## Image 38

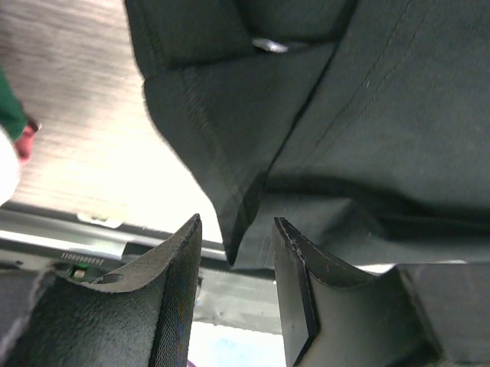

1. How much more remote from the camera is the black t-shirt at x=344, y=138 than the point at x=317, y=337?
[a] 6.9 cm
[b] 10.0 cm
[a] 6.9 cm
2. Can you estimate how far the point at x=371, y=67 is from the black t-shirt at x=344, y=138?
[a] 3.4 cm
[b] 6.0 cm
[a] 3.4 cm
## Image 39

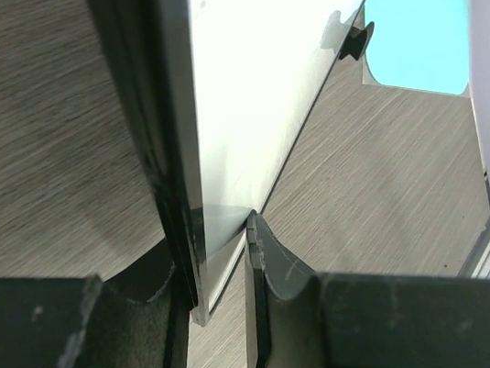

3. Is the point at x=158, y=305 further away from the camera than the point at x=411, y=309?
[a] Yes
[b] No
[a] Yes
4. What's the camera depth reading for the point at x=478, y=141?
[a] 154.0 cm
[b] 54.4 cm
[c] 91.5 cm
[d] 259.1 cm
[b] 54.4 cm
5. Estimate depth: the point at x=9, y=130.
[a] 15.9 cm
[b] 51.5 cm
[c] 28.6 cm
[a] 15.9 cm
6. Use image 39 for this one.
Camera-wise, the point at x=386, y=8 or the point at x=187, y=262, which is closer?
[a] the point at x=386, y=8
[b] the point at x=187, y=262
[b] the point at x=187, y=262
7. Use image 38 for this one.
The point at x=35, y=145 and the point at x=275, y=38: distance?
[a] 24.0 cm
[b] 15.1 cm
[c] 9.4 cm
[b] 15.1 cm
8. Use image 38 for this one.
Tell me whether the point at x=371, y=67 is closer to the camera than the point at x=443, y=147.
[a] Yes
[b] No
[a] Yes
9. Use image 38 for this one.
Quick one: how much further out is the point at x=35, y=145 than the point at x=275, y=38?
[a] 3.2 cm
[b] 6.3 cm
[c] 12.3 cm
[b] 6.3 cm
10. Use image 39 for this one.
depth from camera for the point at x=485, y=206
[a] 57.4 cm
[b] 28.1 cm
[a] 57.4 cm
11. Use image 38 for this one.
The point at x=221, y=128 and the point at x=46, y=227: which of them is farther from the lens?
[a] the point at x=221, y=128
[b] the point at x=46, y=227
[b] the point at x=46, y=227
